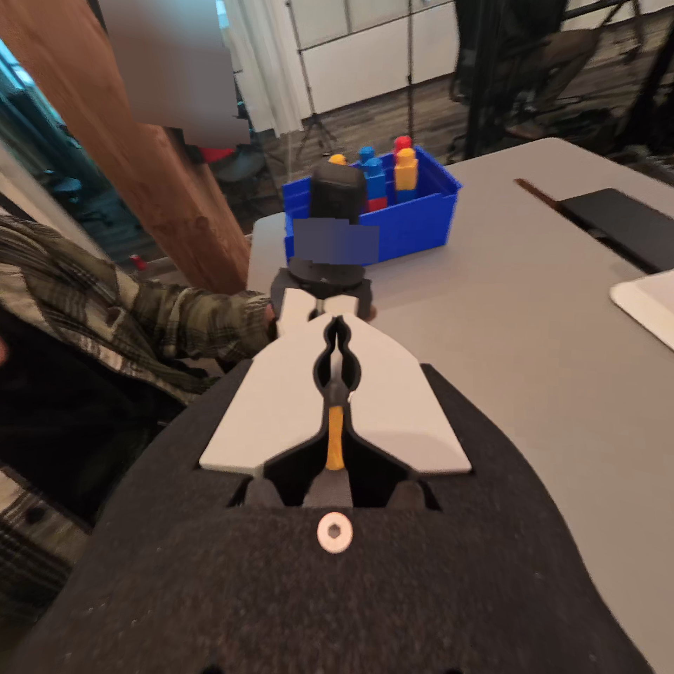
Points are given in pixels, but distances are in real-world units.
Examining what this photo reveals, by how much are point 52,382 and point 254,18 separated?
493.3cm

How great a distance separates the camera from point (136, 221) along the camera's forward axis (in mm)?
3103

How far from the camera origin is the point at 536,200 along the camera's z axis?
1.747 feet

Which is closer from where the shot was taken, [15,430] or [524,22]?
[15,430]

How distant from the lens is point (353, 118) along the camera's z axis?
12.862 feet

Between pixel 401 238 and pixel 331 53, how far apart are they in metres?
4.927

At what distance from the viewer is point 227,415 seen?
7.5 centimetres

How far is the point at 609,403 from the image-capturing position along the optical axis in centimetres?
28.8

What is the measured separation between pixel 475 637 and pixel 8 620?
366 millimetres

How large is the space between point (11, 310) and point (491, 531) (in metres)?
0.396

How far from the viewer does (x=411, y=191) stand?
0.505 meters

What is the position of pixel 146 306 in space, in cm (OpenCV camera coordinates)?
(-27.3, -4.4, 40.5)

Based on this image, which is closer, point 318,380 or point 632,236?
point 318,380

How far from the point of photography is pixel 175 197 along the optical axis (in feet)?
2.261

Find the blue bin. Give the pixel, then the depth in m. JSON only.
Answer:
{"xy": [412, 226], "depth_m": 0.460}

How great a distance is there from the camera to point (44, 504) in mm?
246

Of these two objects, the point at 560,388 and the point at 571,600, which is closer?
the point at 571,600

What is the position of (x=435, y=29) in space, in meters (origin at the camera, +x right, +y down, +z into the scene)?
(1.298, -4.065, 3.740)
